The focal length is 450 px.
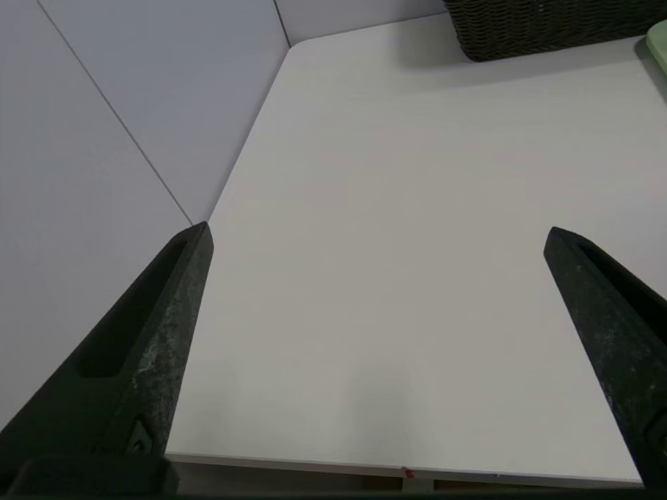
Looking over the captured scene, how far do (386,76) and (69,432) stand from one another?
0.539m

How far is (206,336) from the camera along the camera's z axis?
341 mm

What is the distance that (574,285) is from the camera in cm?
10.4

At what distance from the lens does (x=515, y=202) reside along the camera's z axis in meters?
0.343

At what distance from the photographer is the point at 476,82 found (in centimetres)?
47.4

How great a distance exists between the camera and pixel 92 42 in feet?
1.033

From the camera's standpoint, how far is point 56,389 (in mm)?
72

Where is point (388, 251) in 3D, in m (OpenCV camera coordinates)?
(0.043, 0.001, 0.347)

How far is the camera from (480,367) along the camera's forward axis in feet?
0.865

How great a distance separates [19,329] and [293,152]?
0.991 ft

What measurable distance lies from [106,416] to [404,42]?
617 millimetres

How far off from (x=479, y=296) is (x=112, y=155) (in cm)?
27.8

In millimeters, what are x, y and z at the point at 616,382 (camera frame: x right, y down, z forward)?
(57, 27, 88)

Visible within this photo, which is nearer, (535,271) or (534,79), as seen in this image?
(535,271)

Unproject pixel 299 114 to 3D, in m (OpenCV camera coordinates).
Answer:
(-0.039, -0.161, 0.534)

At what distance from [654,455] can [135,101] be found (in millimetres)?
382

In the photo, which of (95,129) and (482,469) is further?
(95,129)

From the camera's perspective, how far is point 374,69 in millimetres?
558

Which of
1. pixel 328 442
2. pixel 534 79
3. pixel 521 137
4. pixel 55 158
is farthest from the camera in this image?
pixel 534 79

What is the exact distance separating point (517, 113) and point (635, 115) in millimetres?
97

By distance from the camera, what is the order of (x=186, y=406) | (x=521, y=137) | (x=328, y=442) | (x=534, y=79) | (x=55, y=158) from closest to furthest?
1. (x=328, y=442)
2. (x=55, y=158)
3. (x=186, y=406)
4. (x=521, y=137)
5. (x=534, y=79)

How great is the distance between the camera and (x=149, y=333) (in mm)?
82
